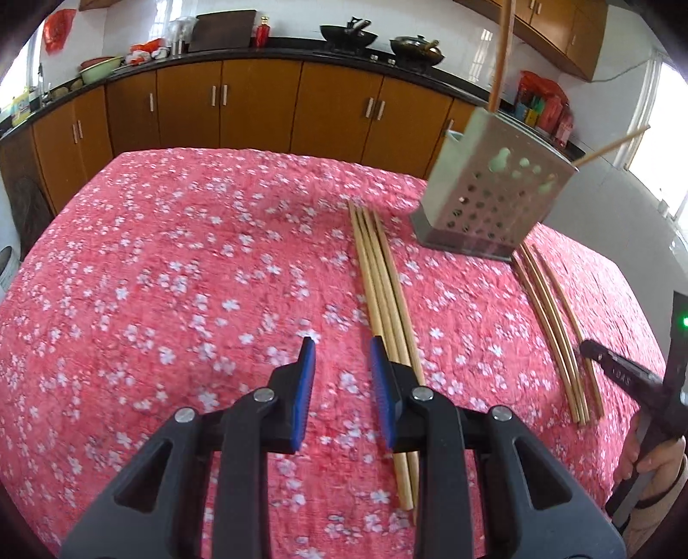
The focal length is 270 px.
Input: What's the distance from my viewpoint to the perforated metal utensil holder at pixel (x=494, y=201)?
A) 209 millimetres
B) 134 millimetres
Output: A
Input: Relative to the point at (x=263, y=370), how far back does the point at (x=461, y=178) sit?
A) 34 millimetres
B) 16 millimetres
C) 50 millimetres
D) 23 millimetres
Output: C
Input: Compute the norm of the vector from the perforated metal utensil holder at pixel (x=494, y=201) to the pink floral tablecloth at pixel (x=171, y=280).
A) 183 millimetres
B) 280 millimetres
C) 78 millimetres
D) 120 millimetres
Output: B
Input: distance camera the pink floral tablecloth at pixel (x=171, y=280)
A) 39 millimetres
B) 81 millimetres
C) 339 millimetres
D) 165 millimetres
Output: D
